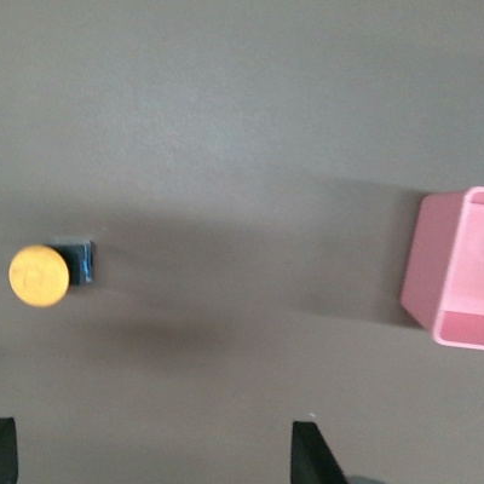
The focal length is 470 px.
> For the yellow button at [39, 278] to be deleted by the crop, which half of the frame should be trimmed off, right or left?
left
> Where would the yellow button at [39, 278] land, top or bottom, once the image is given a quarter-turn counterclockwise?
bottom
